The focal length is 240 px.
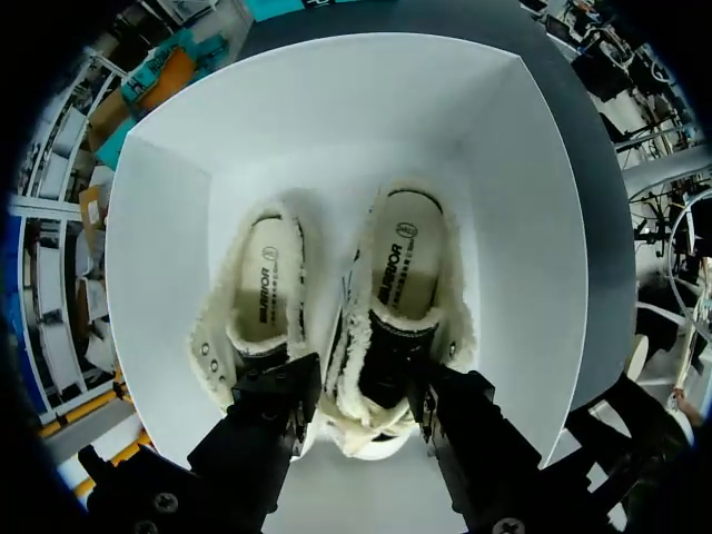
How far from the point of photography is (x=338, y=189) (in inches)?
8.65

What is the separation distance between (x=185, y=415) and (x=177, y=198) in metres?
0.22

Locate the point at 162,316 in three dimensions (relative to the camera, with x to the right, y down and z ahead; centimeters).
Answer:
(-17.8, 3.9, 15.2)

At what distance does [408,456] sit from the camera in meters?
0.21

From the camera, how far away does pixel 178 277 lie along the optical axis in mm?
180

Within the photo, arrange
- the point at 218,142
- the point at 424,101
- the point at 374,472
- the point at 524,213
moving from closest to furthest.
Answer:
1. the point at 524,213
2. the point at 424,101
3. the point at 218,142
4. the point at 374,472

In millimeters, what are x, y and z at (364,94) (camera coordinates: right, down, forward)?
(2, -131, 136)

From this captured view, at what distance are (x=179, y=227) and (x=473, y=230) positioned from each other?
11.77 inches

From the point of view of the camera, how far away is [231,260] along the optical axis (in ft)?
0.58

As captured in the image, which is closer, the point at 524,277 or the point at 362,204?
the point at 524,277

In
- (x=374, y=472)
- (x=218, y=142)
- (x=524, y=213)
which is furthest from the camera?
(x=374, y=472)

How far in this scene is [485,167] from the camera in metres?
0.17

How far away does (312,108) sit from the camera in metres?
0.15

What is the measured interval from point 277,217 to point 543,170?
19.6cm

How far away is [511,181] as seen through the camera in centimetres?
13.3

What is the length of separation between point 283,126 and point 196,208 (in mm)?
134

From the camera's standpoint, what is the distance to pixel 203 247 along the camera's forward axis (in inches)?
8.59

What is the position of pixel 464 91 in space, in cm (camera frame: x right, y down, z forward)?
(7.8, -13.7, 12.6)

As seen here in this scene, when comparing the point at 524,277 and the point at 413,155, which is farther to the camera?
the point at 413,155

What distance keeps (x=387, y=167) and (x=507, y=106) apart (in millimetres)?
134

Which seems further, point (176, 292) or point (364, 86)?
point (176, 292)

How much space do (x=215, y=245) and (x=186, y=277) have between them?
0.05 metres

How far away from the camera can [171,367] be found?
151mm
